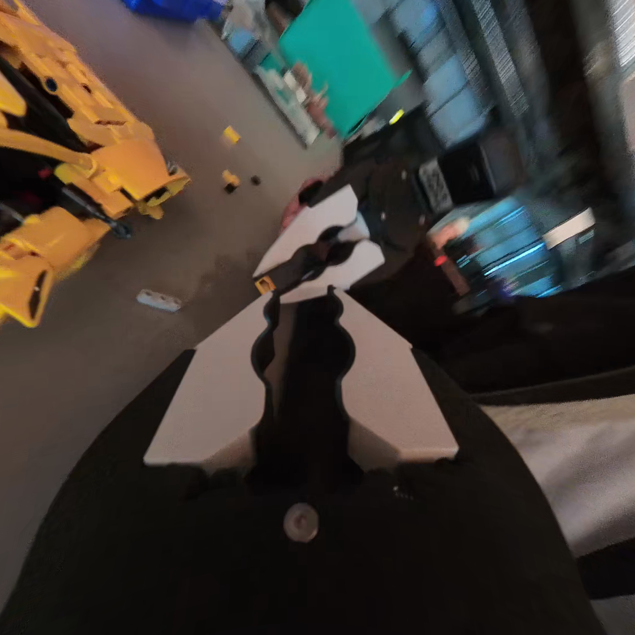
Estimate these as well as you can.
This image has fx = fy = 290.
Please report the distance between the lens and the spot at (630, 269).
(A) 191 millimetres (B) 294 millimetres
(B)
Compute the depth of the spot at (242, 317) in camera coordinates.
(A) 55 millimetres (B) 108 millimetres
(B)
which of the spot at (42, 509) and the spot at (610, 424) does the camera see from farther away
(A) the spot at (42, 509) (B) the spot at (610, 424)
(B)
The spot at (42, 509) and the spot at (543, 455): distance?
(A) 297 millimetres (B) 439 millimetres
(A)
